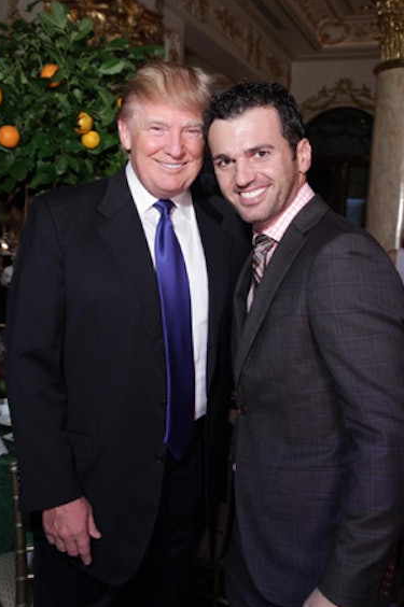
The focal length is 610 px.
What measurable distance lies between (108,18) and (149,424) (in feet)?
12.3

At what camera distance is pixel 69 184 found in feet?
6.41

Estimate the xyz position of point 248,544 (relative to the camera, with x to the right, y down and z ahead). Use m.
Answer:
(0.10, 0.51, 1.30)

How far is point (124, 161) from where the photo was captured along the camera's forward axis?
1.92 meters

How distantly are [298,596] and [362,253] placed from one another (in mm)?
719

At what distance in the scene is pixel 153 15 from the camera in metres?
4.57

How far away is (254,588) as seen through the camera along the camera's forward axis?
52.8 inches

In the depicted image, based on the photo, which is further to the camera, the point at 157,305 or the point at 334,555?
the point at 157,305

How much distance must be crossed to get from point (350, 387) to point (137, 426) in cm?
56

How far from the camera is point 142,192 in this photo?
59.8 inches

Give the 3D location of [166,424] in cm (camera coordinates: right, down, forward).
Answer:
(-8, 29, 144)

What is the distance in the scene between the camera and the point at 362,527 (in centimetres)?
106

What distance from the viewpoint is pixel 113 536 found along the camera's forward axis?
57.2 inches

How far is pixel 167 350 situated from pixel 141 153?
0.48 m

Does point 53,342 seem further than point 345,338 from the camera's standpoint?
Yes

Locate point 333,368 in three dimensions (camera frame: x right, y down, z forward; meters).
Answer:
(0.23, 0.11, 1.07)

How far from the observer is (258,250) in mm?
1326

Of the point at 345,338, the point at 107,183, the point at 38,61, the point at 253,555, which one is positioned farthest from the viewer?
the point at 38,61

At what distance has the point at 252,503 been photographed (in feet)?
4.22

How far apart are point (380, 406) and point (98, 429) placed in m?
0.67

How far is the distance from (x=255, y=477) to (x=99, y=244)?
620 mm

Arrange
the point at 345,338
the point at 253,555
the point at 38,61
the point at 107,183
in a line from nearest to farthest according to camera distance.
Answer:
the point at 345,338 → the point at 253,555 → the point at 107,183 → the point at 38,61

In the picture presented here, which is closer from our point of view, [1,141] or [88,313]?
[88,313]
